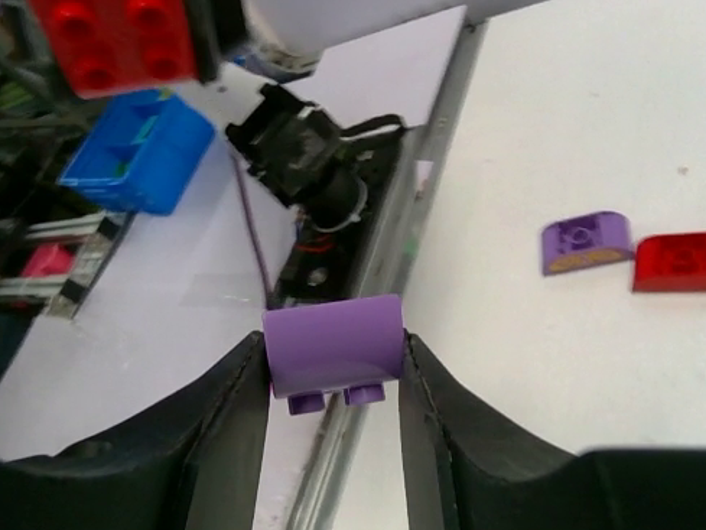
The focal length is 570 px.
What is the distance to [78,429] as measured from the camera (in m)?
0.650

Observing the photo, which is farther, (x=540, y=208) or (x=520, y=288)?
(x=540, y=208)

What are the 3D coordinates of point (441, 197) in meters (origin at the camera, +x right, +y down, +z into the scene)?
(0.083, -0.063, 0.531)

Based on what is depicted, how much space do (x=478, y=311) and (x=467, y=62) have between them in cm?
32.1

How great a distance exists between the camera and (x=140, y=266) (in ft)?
2.560

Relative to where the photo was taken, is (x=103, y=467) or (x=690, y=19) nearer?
(x=103, y=467)

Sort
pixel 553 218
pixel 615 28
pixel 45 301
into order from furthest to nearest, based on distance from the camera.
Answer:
pixel 45 301 > pixel 615 28 > pixel 553 218

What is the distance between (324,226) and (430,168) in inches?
4.74

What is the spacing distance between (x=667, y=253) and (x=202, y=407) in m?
0.353

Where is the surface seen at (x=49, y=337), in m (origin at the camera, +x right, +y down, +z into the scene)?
(-0.439, 0.105, 0.816)

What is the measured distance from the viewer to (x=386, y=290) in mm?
506

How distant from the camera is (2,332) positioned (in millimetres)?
954

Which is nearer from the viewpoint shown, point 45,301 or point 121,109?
point 45,301

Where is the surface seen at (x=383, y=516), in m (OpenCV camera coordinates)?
(0.021, 0.176, 0.389)

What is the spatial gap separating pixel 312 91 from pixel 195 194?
0.218m

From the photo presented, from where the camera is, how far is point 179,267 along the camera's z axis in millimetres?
719

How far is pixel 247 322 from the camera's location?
0.586 metres

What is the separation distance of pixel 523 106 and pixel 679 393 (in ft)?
1.012

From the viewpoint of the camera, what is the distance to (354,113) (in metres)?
0.679

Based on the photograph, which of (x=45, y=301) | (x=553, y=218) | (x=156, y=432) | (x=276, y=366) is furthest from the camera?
(x=45, y=301)

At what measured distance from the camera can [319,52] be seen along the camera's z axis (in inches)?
32.43

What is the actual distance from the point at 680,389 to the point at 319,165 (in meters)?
0.315

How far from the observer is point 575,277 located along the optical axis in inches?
16.02
